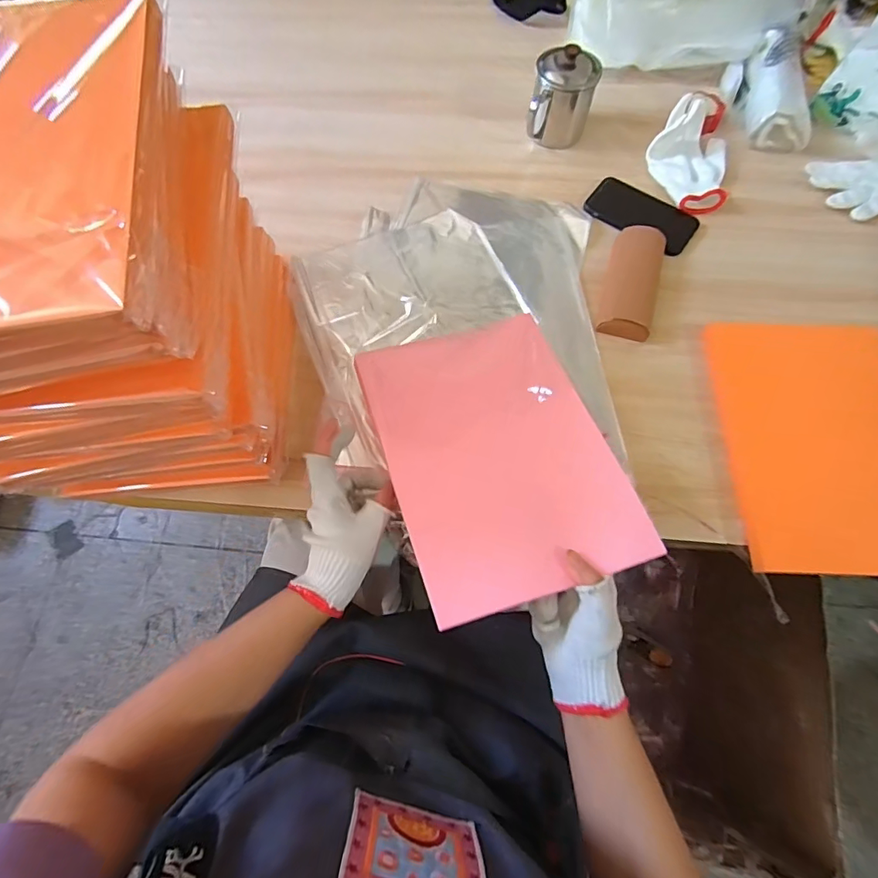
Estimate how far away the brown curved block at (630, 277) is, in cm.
59.8
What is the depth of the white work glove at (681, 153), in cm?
69.6
